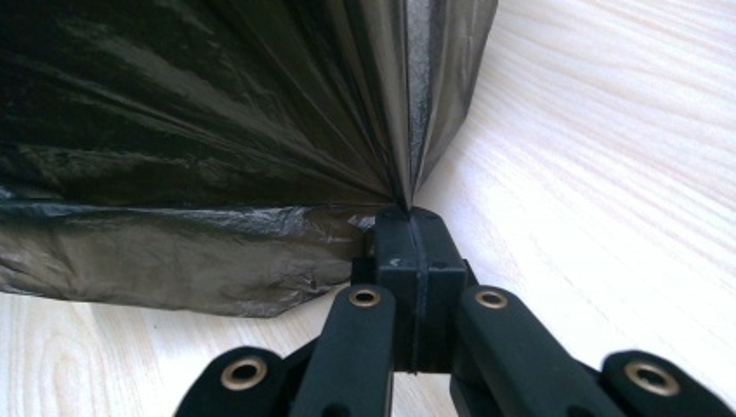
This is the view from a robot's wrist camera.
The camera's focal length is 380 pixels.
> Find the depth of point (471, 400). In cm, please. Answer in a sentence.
Looking through the camera, point (471, 400) is about 6.9 centimetres away.
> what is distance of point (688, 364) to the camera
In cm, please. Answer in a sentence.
From where the picture was taken, point (688, 364) is about 12.3 centimetres away.
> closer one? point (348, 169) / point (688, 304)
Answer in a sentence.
Between point (688, 304) and point (348, 169), the nearer to the camera turns out to be point (348, 169).
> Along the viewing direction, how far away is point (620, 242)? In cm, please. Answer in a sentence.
Seen from the camera, point (620, 242) lies at a depth of 14.7 centimetres.
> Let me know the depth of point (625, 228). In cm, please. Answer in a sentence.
Along the camera's viewing axis, point (625, 228) is 15.0 centimetres out.
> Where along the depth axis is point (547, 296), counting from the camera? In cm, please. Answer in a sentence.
The camera sees point (547, 296) at a depth of 14.1 centimetres.
